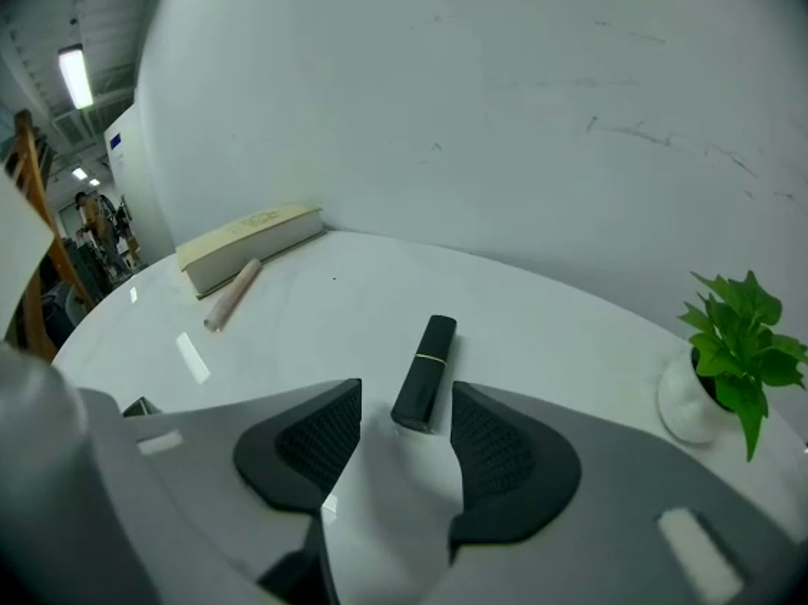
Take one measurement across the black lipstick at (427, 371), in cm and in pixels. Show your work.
Physical span ~ 1.9 cm
Endpoints: (409, 367), (442, 376)
Apparent span = sqrt((442 - 409)**2 + (376 - 367)**2) = 34 px
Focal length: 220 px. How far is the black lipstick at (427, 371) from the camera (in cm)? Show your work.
Distance from the camera = focal length * physical span / apparent span = 220 * 1.9 / 34 = 12.3 cm
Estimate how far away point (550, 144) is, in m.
0.170
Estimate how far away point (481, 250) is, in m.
0.263
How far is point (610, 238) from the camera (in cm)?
18.3
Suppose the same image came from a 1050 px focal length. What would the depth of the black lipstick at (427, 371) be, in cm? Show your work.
Distance from the camera = focal length * physical span / apparent span = 1050 * 1.9 / 34 = 58.7 cm
